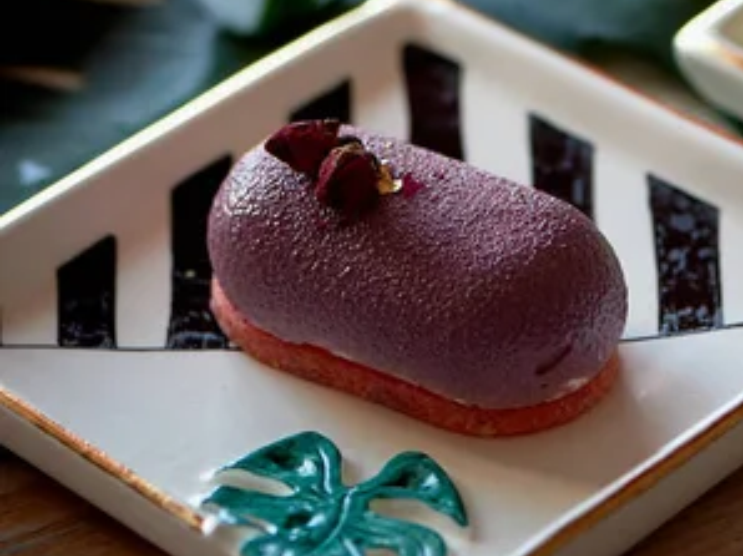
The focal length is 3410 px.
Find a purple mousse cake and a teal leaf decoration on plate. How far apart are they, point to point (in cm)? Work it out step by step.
Purple mousse cake: at (412, 282), depth ≈ 62.8 cm
Teal leaf decoration on plate: at (335, 514), depth ≈ 61.2 cm
Difference in the image plane ≈ 4.2 cm
Depth difference = 62.8 - 61.2 = 1.6 cm
Straight-line distance = √(difference in the image plane² + depth difference²) = √(4.2² + 1.6²) = 4.5 cm
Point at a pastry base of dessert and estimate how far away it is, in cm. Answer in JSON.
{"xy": [397, 387], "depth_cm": 63.8}
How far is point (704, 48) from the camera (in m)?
0.708
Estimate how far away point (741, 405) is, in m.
0.617
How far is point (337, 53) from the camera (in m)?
0.720
